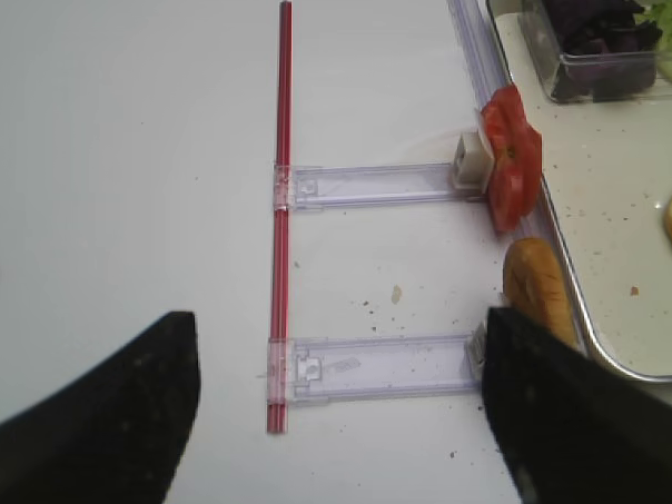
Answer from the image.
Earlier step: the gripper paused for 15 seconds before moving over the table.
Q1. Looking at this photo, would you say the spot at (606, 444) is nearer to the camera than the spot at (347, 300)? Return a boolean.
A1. True

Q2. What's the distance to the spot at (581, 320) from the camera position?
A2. 0.332 metres.

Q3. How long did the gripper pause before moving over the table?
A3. It paused for 15 seconds.

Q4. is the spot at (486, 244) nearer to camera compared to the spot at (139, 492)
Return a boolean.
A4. False

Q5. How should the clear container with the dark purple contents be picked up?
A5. Grip it gently by its sides and keep it level so nothing spills out.

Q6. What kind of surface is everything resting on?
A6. A plain white tabletop

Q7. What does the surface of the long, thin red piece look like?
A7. Plain red with a line running lengthwise

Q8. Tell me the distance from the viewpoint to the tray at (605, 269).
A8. 0.362 metres.

